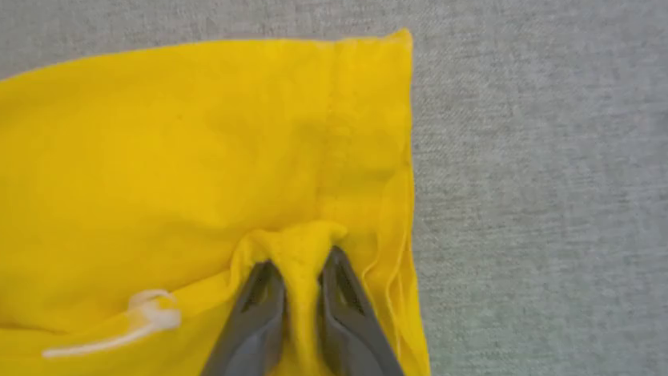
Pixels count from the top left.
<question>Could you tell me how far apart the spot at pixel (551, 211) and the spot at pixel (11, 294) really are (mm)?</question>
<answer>137</answer>
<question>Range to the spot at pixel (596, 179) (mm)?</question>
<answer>101</answer>
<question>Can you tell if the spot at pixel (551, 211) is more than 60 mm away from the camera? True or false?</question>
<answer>True.</answer>
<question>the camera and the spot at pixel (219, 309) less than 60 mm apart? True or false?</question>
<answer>False.</answer>
